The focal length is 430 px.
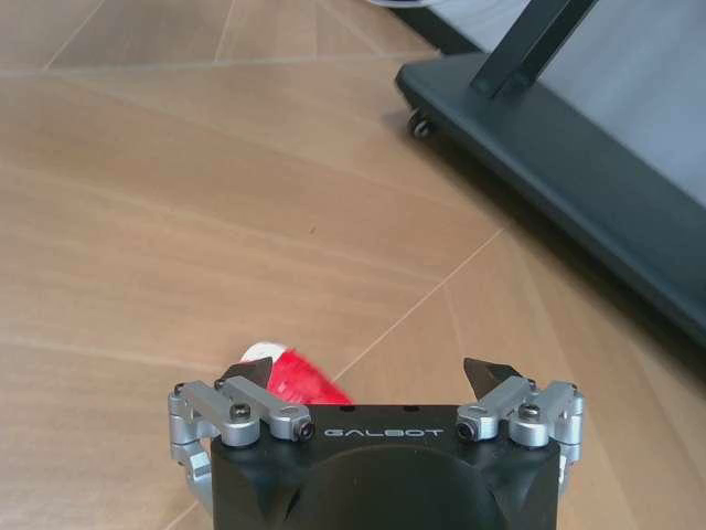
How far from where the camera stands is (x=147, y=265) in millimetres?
329

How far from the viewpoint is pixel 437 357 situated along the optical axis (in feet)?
1.284

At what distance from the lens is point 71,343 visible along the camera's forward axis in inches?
10.67

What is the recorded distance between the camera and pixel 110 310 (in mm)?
295

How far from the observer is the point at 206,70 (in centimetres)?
53.7

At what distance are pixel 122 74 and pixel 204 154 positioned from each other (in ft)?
0.450

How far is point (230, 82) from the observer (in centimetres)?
54.2

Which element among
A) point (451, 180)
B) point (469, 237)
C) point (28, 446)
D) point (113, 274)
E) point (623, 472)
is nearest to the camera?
point (28, 446)

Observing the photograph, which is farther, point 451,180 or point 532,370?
point 451,180

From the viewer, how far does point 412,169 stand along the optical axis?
592 millimetres

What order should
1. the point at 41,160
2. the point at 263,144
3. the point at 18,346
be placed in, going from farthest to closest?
the point at 263,144 > the point at 41,160 > the point at 18,346

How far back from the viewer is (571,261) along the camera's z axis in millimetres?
612

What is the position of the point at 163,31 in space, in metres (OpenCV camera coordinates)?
(-0.236, -0.306, 0.552)

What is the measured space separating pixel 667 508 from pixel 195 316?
0.452 metres

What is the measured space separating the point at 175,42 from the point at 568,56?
73.5 cm

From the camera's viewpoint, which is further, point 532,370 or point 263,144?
point 263,144

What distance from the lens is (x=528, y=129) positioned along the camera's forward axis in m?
0.631

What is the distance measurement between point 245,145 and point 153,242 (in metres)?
0.177

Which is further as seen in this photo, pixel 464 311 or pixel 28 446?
pixel 464 311

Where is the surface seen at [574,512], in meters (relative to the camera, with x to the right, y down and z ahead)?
(0.184, 0.197, 0.346)

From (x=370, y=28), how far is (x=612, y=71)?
48.3 centimetres

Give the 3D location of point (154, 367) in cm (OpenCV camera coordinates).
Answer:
(-12.6, 6.5, 28.3)

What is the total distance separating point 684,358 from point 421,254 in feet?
1.340
